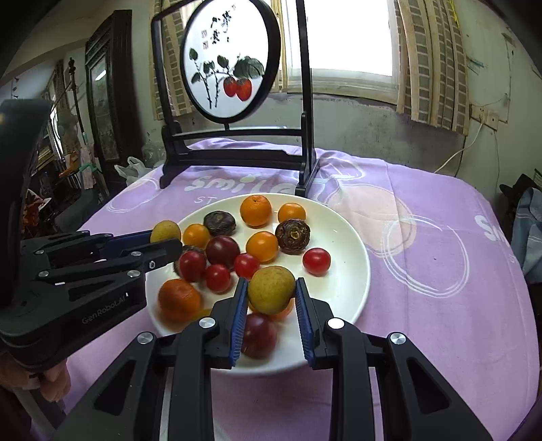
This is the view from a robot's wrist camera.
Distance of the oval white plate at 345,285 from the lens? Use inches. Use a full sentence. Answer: The distance between the lens and the oval white plate at 345,285 is 8.2 inches.
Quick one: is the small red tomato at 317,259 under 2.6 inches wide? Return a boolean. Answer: true
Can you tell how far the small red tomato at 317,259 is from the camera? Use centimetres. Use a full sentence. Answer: The small red tomato at 317,259 is at a depth of 21.8 centimetres.
